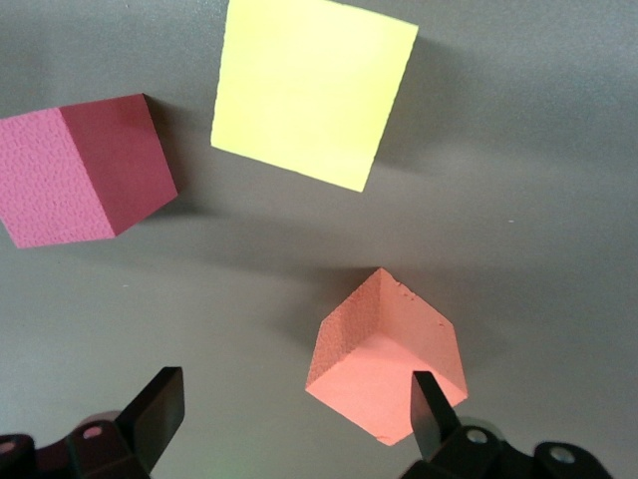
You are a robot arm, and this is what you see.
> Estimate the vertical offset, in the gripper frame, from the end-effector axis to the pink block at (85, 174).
9.2 cm up
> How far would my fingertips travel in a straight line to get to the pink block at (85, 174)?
about 13.2 cm
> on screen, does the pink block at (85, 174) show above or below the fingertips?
above
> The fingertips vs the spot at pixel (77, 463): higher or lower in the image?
higher
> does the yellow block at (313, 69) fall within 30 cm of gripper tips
yep
